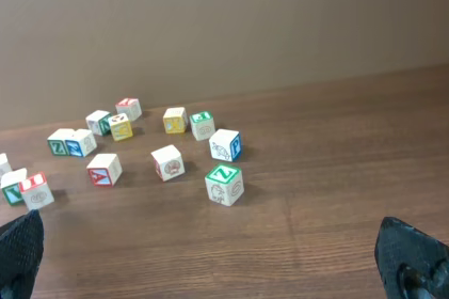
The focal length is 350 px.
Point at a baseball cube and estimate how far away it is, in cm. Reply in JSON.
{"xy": [224, 177], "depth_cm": 37.3}
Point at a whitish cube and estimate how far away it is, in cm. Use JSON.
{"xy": [105, 170], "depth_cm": 43.1}
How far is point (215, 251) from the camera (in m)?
0.32
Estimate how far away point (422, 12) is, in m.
0.58
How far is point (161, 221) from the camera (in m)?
0.37
